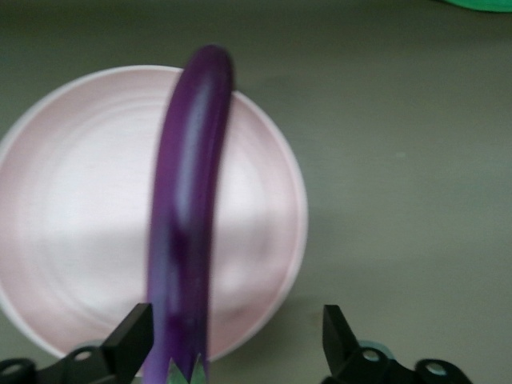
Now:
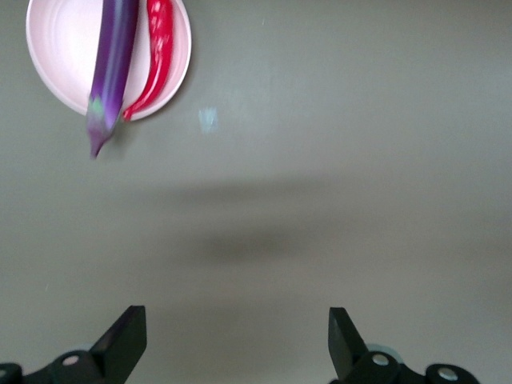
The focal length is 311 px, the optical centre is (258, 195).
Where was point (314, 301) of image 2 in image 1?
out of view
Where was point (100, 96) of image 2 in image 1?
hidden
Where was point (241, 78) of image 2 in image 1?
[377, 247]
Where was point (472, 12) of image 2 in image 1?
out of view
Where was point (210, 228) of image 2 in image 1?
out of view
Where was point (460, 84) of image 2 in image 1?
out of view
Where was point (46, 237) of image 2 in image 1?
out of view
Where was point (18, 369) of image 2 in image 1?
on the gripper
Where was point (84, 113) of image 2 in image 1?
hidden
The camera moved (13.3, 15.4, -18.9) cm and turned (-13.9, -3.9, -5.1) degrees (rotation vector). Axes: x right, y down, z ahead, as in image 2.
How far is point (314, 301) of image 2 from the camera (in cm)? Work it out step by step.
In image 1: out of view, so can't triangulate
Depth ≈ 49.6 cm
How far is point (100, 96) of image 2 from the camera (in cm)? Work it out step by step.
In image 1: hidden, so can't triangulate
Depth ≈ 36.9 cm
